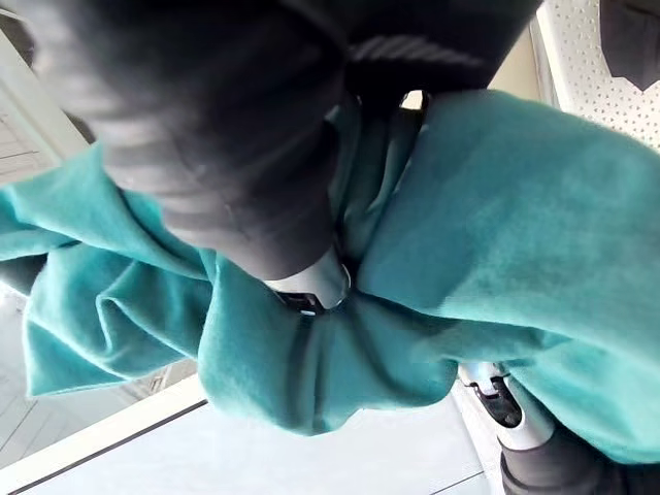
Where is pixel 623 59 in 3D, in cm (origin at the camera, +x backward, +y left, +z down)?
(-32.7, -32.7, -21.6)

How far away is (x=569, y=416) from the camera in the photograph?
108mm

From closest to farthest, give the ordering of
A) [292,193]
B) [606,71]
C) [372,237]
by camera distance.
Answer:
[292,193]
[372,237]
[606,71]

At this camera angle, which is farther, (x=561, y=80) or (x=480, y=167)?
(x=561, y=80)

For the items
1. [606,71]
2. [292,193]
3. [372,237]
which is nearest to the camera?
[292,193]

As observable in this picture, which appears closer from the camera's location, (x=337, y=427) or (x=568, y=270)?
(x=568, y=270)

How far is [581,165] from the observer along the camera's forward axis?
0.07 metres

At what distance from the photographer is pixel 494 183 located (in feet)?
0.24

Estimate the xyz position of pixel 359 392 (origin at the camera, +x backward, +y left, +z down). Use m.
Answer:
(-0.095, -0.012, 0.041)

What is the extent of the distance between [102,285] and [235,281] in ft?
0.14

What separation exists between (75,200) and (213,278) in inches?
1.69

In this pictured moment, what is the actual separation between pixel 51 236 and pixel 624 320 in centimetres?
15.4

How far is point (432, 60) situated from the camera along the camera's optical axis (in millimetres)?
68

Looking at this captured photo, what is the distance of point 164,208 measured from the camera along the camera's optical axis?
0.06 meters

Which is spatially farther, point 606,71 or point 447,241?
point 606,71

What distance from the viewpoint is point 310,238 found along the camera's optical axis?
73 millimetres

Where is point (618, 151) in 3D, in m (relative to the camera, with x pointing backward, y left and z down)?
(-0.066, -0.064, -0.023)

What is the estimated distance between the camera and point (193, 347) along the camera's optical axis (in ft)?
0.33

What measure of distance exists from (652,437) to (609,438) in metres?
0.01

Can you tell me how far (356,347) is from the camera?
96 millimetres

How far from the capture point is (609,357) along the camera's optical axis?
3.35 inches

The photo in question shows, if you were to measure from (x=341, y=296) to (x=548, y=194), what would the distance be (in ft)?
0.19
